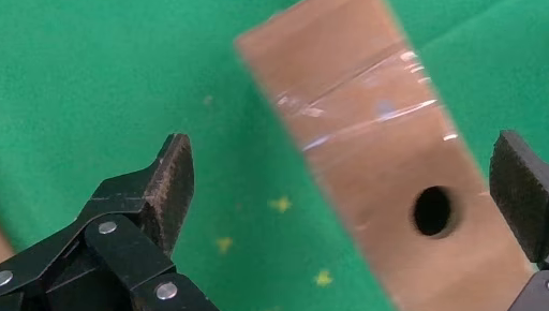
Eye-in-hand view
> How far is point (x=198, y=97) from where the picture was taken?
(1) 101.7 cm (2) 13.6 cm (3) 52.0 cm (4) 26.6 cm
(4) 26.6 cm
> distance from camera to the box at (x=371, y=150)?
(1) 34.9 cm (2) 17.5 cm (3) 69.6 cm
(2) 17.5 cm
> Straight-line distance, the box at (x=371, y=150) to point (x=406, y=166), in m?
0.015 m
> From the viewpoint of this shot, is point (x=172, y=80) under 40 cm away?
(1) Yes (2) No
(1) Yes
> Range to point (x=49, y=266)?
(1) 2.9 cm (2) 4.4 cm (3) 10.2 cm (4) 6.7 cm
(3) 10.2 cm
